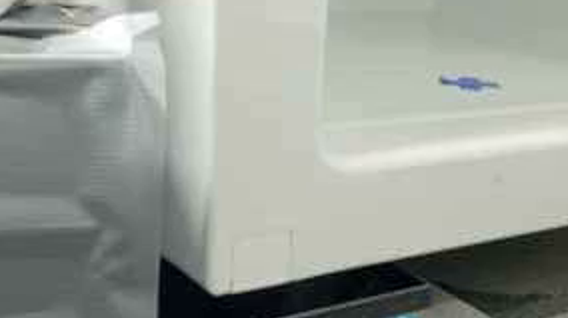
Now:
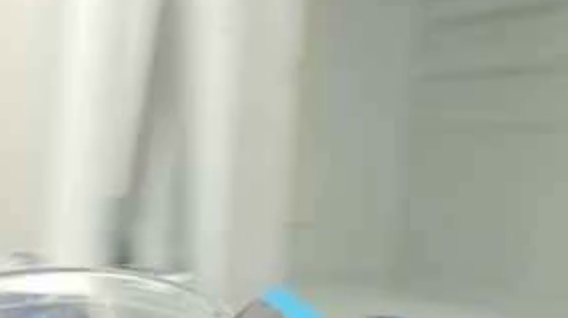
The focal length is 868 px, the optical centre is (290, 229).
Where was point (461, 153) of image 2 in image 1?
out of view
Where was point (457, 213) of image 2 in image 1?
out of view
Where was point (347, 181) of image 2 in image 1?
out of view
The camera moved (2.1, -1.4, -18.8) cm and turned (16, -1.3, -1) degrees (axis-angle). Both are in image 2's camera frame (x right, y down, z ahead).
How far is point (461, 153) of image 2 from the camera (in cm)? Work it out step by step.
Match in image 1: out of view, so can't triangulate
Estimated depth ≈ 70.5 cm
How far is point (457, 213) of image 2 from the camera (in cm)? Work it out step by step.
Match in image 1: out of view, so can't triangulate
Estimated depth ≈ 70.4 cm
